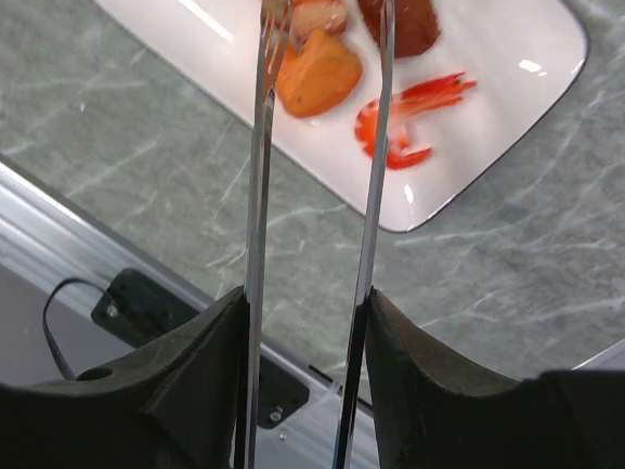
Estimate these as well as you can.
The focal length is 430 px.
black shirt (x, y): not visible
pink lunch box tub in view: no
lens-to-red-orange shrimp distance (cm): 25
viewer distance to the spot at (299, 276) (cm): 34
